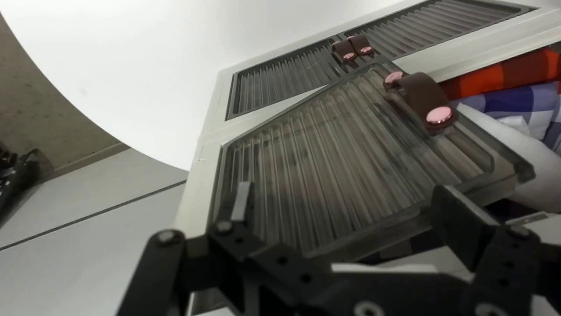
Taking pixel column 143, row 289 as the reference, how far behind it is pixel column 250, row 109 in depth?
about 0.339 metres
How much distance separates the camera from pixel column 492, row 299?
about 0.075 metres
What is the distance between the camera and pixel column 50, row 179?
about 1.527 metres
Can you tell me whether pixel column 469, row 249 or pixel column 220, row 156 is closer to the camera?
pixel column 469, row 249
